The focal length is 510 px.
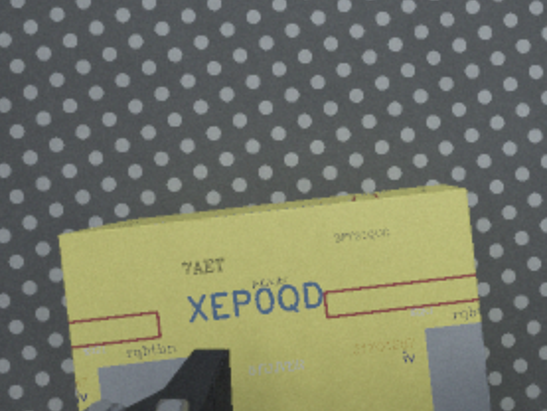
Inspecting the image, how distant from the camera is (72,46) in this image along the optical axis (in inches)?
10.70

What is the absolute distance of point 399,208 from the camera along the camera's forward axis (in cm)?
19.1

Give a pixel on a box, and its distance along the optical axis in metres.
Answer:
[299, 328], 0.201 metres

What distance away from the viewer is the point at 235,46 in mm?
258

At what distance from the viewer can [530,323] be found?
241 mm

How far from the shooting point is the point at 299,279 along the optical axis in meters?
0.200
